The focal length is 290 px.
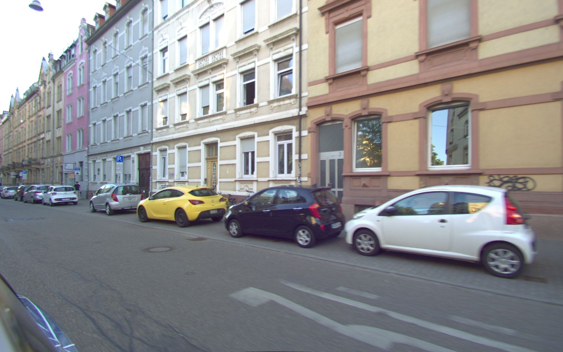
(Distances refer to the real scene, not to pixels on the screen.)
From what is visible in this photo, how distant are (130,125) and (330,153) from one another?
18.9 m

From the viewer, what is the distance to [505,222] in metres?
4.70

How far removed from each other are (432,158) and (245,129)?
8705 mm

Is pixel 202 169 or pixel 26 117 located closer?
pixel 202 169

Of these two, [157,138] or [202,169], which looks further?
[157,138]

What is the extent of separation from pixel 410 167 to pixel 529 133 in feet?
10.1

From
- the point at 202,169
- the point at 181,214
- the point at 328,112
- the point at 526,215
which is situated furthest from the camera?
the point at 202,169

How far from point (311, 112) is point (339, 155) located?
2162 millimetres

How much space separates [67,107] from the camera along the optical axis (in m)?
35.0

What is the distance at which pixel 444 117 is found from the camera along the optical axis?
1139 centimetres

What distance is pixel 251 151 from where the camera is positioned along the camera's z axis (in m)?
15.0

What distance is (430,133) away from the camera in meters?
9.53

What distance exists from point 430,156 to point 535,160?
256cm

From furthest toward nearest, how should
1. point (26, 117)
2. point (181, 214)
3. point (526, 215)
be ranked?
point (26, 117) → point (181, 214) → point (526, 215)

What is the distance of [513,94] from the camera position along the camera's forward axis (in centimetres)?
795

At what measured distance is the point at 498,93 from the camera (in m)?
8.17

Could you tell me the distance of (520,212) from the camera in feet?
15.6

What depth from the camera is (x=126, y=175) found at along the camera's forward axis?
24.9 m

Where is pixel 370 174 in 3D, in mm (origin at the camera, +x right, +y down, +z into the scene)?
(3326, -15, 10434)

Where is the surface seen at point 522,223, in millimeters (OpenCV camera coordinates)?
(3869, 740, 4623)

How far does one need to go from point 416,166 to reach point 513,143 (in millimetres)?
2503

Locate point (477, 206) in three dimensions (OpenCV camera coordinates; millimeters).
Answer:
(4177, 626, 6092)

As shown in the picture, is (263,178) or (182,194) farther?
(263,178)
